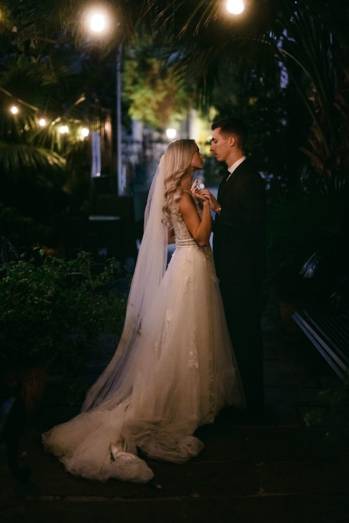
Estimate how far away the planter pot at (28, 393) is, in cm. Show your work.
Edge pixels: (28, 368), (28, 414)
Physical size ~ 32.5 cm
Size in pixels = 414 - 368 = 46 px
Focal length ~ 590 px
Distance = focal length * physical size / size in pixels = 590 * 32.5 / 46 = 416.8 cm
